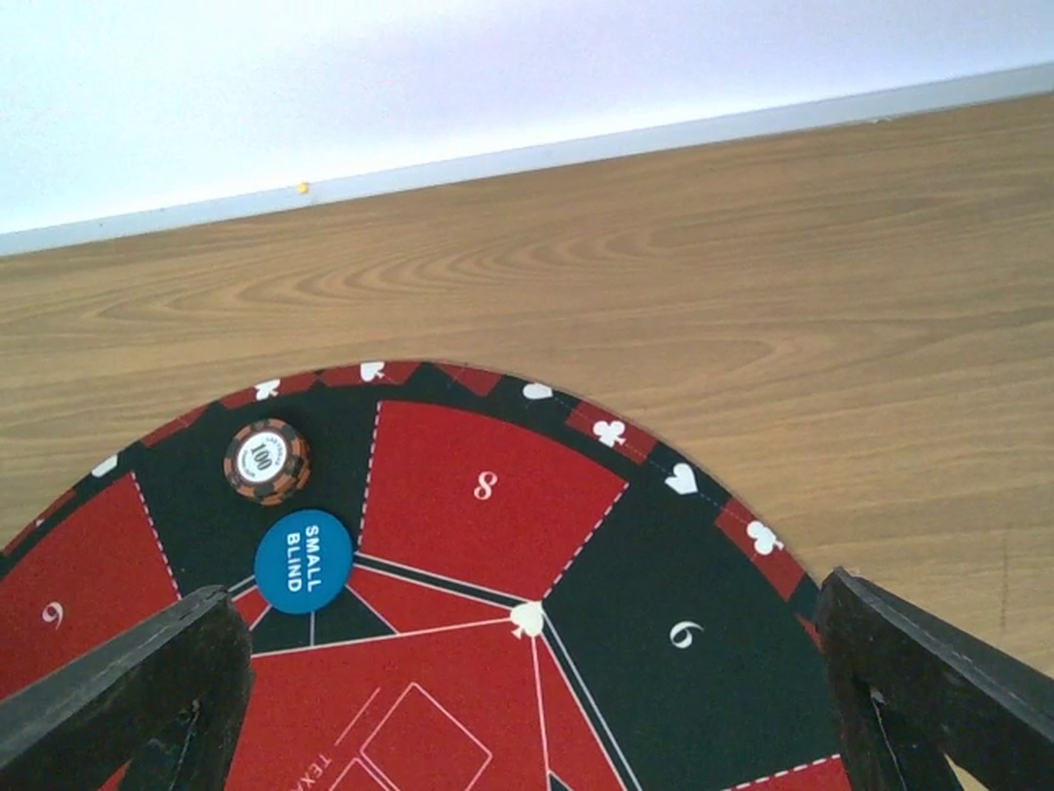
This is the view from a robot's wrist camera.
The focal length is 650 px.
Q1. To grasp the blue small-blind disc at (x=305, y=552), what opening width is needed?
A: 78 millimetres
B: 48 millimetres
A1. B

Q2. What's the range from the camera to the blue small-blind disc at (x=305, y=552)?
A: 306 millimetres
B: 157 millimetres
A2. A

